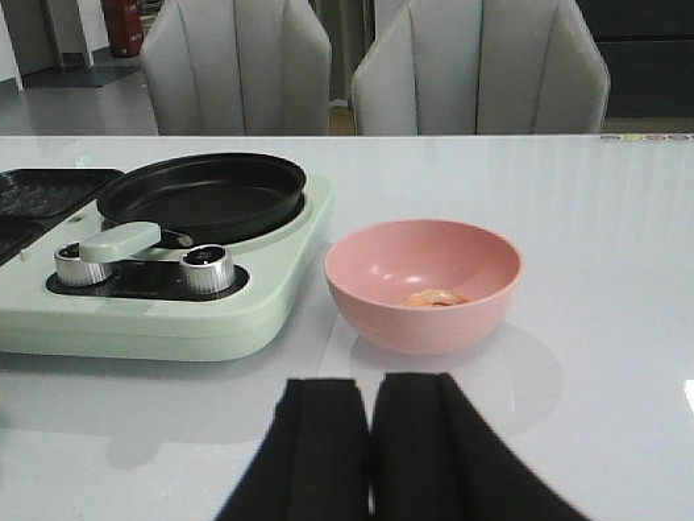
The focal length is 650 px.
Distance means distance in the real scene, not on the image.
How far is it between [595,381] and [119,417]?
0.958 feet

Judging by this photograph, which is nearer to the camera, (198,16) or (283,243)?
(283,243)

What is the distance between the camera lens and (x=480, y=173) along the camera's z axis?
74.4 cm

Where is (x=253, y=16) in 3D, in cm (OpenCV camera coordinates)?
(-24.9, -65.0, 172.9)

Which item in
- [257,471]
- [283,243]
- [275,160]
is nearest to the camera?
[257,471]

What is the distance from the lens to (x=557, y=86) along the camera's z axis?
1.197 meters

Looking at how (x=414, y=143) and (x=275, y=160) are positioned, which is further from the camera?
(x=414, y=143)

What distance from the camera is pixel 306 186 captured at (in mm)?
570

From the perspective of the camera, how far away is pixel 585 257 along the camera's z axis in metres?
0.547

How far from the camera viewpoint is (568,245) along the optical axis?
0.569 metres

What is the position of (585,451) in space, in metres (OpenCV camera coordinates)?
(0.128, 0.102, 0.351)

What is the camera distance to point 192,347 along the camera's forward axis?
0.395 metres

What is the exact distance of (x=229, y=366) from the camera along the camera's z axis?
1.429ft

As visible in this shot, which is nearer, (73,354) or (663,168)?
(73,354)

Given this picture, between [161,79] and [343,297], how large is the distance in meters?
1.435

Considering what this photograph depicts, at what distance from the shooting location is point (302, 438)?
0.305ft

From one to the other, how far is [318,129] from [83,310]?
140.2cm

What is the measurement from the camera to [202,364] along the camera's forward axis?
0.439 meters

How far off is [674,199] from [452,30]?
2.492 ft

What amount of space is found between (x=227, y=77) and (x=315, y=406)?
5.831 ft

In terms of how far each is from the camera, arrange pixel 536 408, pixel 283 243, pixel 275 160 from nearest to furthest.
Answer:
pixel 536 408 → pixel 283 243 → pixel 275 160

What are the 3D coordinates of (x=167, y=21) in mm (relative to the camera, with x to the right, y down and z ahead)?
(-459, -612, 1668)

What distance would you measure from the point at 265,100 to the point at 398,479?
177.6 centimetres
